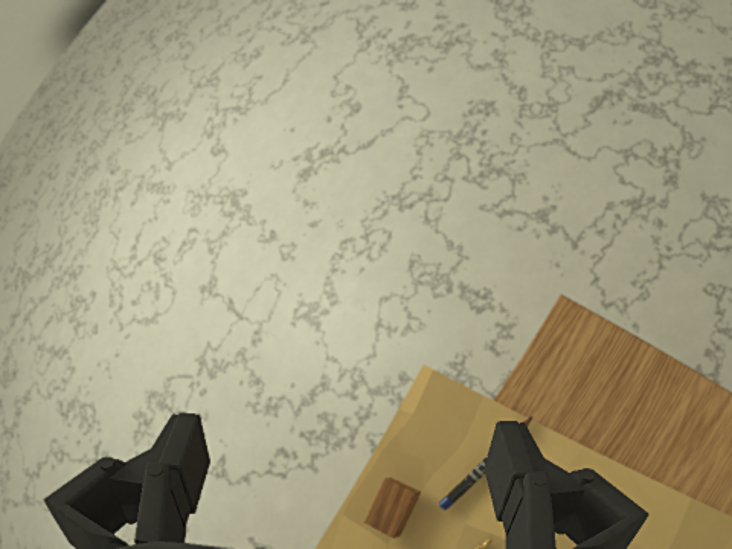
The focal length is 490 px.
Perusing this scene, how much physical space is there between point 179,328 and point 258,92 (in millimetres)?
926

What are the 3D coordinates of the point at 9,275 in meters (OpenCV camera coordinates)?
(-1.945, 0.004, 2.211)

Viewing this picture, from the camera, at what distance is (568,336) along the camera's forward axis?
0.378 meters

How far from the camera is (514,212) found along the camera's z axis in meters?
1.144

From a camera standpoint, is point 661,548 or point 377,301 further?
point 377,301

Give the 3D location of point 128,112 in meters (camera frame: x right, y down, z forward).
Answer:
(-1.191, -0.820, 2.195)

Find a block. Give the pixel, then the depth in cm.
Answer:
[392,507], 36.7 cm

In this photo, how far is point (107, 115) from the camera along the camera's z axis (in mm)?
2309

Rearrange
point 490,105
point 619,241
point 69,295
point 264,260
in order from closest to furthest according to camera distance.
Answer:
point 619,241 < point 490,105 < point 264,260 < point 69,295

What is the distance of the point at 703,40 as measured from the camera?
106.7 centimetres

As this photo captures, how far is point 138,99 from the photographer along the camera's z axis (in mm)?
2201

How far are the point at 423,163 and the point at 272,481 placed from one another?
3.016ft

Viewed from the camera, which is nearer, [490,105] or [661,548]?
[661,548]

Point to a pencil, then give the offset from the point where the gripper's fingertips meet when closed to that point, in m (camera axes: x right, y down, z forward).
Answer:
(467, 482), offset (0.086, 0.109, 0.211)

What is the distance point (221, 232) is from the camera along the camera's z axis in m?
1.543

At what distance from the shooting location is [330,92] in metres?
1.578

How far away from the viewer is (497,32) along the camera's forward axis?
4.516 ft

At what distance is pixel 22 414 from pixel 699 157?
2579 mm

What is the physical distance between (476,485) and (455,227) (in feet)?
2.924
